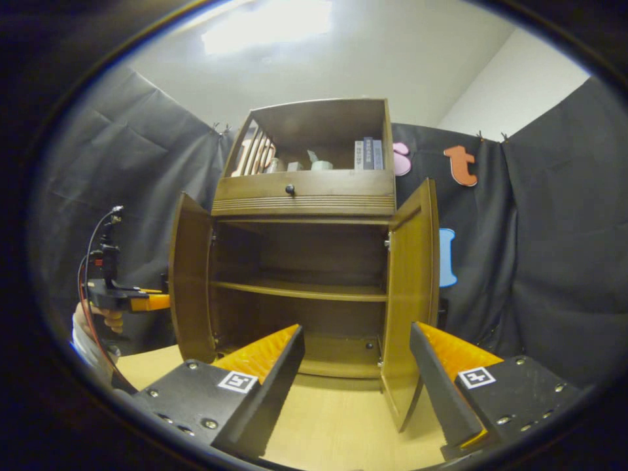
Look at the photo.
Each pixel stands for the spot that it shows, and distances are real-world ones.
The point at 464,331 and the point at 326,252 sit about 80.2 cm from each other.
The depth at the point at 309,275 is 86.5 cm.
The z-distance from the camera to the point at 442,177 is 87.2 cm.
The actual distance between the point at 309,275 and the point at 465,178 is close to 95.8 cm.
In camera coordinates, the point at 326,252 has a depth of 86.7 cm.
